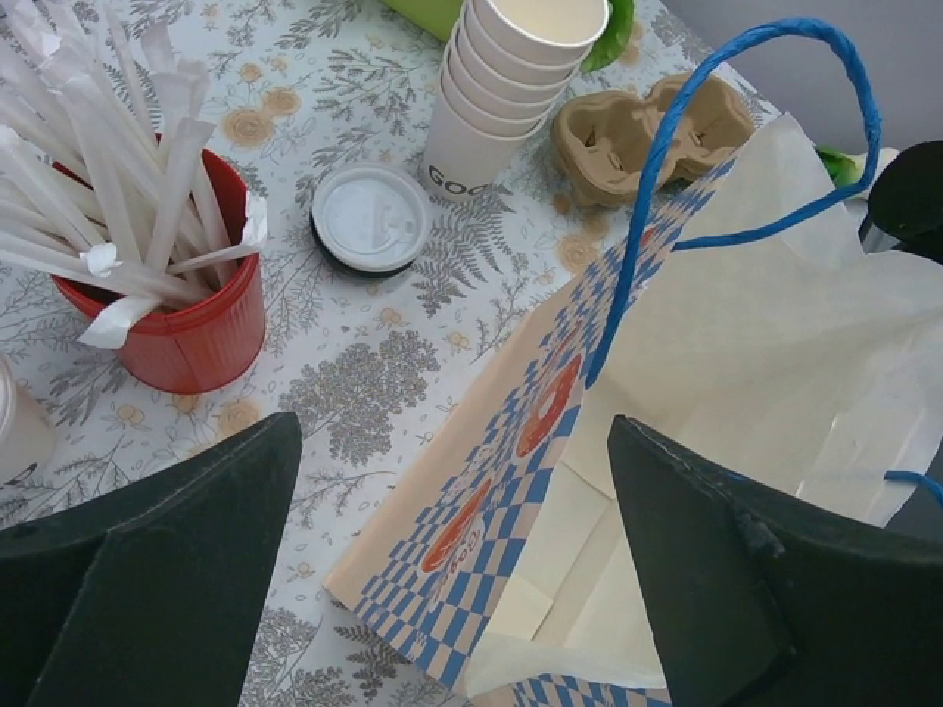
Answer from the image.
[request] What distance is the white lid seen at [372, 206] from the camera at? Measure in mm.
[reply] 464 mm.
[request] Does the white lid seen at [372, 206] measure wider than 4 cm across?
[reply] Yes.
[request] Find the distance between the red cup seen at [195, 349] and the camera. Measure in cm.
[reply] 32.9 cm.
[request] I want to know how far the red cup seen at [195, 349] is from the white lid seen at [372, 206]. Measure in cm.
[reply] 19.6 cm.
